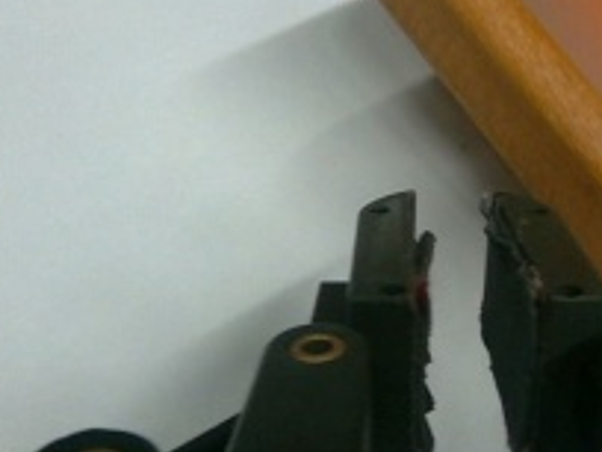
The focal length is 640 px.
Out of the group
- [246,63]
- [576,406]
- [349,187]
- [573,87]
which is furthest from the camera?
[246,63]

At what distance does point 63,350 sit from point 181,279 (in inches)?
1.07

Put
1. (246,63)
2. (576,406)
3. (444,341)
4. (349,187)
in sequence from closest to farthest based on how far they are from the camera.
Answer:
(576,406) → (444,341) → (349,187) → (246,63)

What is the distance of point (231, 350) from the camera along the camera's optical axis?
0.14 meters

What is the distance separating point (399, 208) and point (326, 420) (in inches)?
1.77

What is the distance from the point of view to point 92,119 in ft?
0.56

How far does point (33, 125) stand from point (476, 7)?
0.12 metres

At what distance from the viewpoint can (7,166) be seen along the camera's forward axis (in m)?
0.17

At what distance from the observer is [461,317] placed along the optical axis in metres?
0.14

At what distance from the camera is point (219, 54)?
0.604 feet

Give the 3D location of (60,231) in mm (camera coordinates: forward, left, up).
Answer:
(154, 54, -1)

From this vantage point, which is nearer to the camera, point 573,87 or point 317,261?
point 573,87

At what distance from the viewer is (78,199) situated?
159 millimetres

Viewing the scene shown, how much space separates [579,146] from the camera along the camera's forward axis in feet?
0.35

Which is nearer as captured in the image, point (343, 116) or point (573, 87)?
point (573, 87)

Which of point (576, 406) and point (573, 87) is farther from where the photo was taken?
point (573, 87)

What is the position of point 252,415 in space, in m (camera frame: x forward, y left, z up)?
(0.063, 0.004, -0.018)

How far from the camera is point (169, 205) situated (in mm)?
157

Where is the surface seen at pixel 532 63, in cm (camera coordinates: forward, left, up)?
(11.4, -4.3, 3.0)

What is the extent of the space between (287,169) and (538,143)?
72 mm

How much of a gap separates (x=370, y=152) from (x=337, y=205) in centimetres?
1.8

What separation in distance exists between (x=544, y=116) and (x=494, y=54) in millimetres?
15

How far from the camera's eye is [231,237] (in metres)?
0.15
